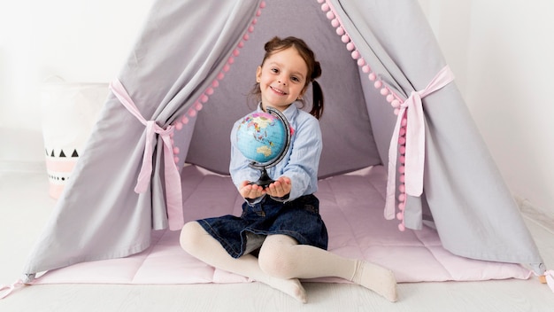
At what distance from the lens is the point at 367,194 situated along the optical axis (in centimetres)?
236

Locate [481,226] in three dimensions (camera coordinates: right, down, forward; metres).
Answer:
(0.66, 0.23, 1.55)

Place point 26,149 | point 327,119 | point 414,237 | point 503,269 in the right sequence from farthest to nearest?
point 26,149
point 327,119
point 414,237
point 503,269

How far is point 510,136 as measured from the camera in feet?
7.57

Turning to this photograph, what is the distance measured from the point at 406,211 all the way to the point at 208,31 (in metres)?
0.91

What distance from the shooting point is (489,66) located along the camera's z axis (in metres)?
2.49

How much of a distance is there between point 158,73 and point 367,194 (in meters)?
1.23

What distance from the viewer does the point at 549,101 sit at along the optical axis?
198cm

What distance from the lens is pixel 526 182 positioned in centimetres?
220

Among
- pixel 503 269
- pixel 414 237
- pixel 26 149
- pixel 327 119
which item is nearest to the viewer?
pixel 503 269

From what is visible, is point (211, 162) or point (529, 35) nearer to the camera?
point (529, 35)

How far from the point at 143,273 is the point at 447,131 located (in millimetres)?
1063

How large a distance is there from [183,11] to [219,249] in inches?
30.8

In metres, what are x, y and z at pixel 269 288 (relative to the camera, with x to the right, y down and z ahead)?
(-0.02, 0.40, 1.44)

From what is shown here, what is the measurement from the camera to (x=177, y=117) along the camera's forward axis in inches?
64.5

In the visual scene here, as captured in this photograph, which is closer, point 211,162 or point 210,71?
point 210,71

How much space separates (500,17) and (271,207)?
1.60 metres

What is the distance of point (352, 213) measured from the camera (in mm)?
2074

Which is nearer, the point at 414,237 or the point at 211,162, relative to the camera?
the point at 414,237

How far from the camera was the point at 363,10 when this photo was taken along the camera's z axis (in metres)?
1.60

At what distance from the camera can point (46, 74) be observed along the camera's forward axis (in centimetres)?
301

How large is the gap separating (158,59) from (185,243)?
23.8 inches

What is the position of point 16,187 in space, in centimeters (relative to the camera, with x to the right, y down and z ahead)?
(-149, 18, 272)
